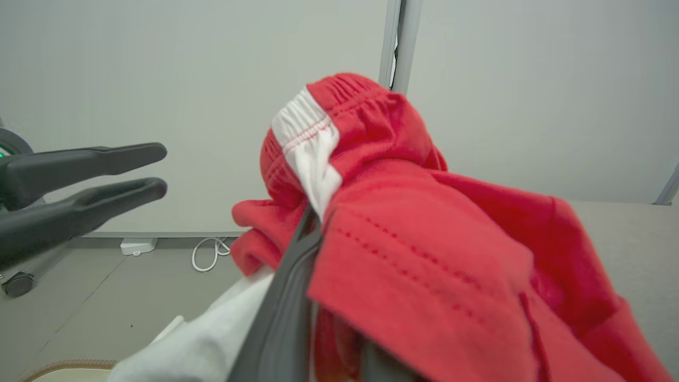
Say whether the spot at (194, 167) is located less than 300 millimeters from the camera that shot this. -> No
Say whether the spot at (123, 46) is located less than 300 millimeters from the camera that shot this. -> No
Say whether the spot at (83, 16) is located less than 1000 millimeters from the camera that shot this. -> Yes
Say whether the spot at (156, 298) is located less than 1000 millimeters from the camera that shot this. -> Yes
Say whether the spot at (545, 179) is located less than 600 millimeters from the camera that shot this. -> No
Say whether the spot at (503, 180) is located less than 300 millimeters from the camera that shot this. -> No
